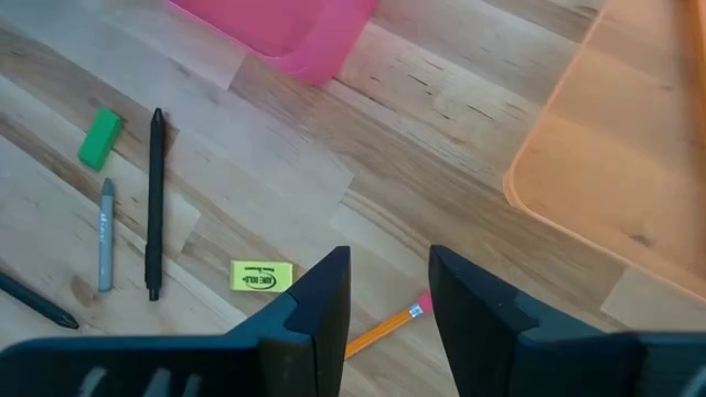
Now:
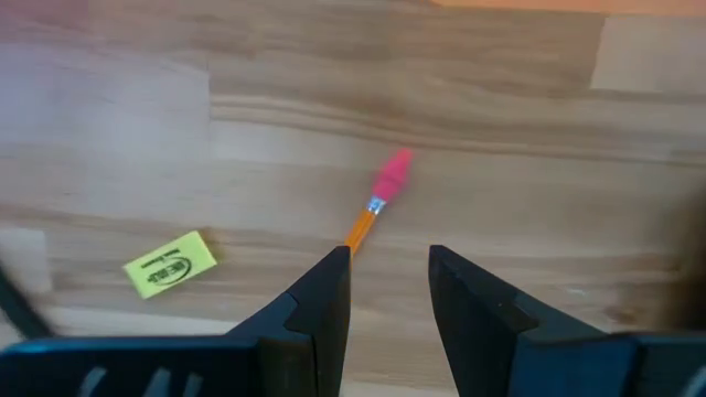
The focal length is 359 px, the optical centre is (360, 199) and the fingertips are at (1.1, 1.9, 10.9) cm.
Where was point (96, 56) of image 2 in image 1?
[297, 137]
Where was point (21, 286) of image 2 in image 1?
[166, 238]
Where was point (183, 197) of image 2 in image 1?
[295, 239]
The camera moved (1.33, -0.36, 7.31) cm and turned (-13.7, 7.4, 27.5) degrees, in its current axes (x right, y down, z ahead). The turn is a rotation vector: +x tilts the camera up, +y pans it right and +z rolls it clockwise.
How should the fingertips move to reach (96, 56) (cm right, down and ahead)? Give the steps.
Match in image 1: (297, 137)
Lens distortion: small
Corrected for the turn = (297, 137) rotated by (13.7, -7.4, -27.5) degrees = (198, 95)
Shift in x = 198 − 96 = 102 px
Pixels from centre = 198 − 360 = -162 px
Depth = (focal length × move right − pixels from centre × move ahead) ÷ shift = (359 × 1.33 − (-162) × 7.31) ÷ 102 = (477.47 − (-1184.22)) ÷ 102 = 1661.69 ÷ 102 = 16.3 cm
Right of the camera ≈ -12.2 cm
Down from the camera ≈ -6.6 cm
From the fingertips = (right, down, depth) − fingertips = (-12.2, -6.6, 16.3) − (1.1, 1.9, 10.9) = (-13.3, -8.5, 5.4) cm
Would the fingertips close on that exact spot? no
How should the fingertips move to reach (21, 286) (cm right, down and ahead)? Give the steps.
Match in image 1: (166, 238)
Lens distortion: small
Corrected for the turn = (166, 238) rotated by (13.7, -7.4, -27.5) degrees = (132, 256)
Shift in x = 132 − 21 = 111 px
Pixels from centre = 132 − 360 = -228 px
Depth = (focal length × move right − pixels from centre × move ahead) ÷ shift = (359 × 1.33 − (-228) × 7.31) ÷ 111 = (477.47 − (-1666.68)) ÷ 111 = 2144.15 ÷ 111 = 19.3 cm
Right of the camera ≈ -18.5 cm
Down from the camera ≈ 4.7 cm
From the fingertips = (right, down, depth) − fingertips = (-18.5, 4.7, 19.3) − (1.1, 1.9, 10.9) = (-19.6, 2.8, 8.4) cm
Would the fingertips close on that exact spot? no
